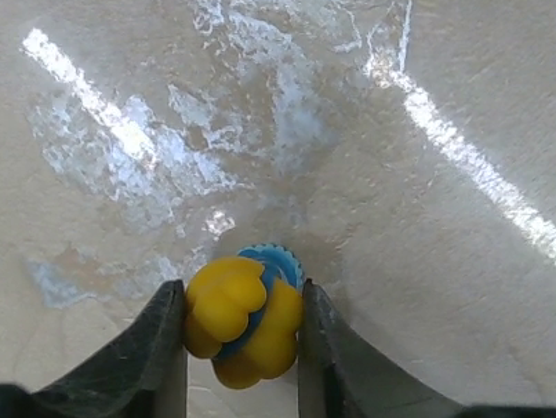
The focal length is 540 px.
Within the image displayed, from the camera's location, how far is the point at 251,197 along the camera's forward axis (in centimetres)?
17.1

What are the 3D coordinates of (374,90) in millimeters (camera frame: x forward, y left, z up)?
(161, -28, 35)

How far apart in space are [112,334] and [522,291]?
0.436ft

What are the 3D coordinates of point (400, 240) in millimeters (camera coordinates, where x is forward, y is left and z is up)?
(166, -37, -10)

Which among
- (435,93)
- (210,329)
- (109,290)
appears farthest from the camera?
(109,290)

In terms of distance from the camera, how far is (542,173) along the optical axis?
0.520 feet

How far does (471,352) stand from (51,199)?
145 mm

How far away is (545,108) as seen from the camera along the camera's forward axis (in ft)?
0.51

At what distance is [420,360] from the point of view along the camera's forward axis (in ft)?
0.56

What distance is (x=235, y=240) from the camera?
6.82 inches

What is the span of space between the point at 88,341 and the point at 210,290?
81 mm

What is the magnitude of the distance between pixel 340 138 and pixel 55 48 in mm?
95

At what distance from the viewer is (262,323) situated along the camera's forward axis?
130 mm

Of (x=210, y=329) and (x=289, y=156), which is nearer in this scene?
(x=210, y=329)

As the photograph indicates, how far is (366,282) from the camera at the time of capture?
170 millimetres

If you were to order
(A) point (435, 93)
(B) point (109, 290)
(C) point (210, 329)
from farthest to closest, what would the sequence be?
(B) point (109, 290)
(A) point (435, 93)
(C) point (210, 329)

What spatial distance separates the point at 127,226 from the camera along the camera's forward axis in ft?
0.58

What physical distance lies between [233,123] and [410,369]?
95mm

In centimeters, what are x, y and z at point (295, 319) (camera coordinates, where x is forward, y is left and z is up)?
(13.4, -0.4, -2.7)

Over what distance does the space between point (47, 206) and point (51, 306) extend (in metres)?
0.04

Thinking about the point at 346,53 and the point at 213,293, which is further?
the point at 346,53

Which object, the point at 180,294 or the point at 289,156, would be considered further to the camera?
the point at 289,156

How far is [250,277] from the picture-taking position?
0.433ft
